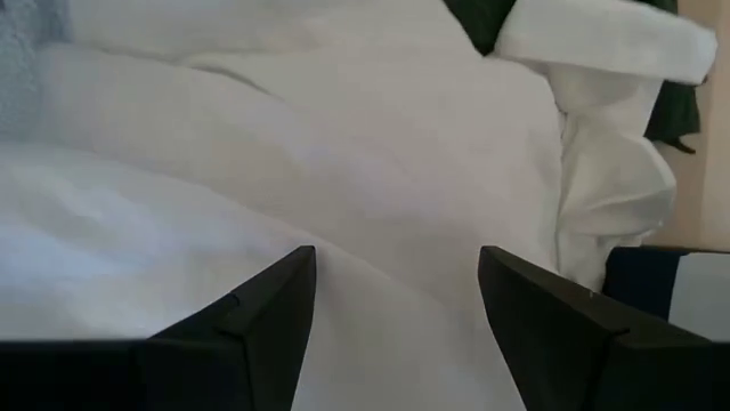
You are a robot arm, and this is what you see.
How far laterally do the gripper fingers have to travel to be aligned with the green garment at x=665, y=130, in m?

0.210 m to the right

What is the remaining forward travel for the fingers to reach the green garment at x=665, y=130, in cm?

17.7 cm

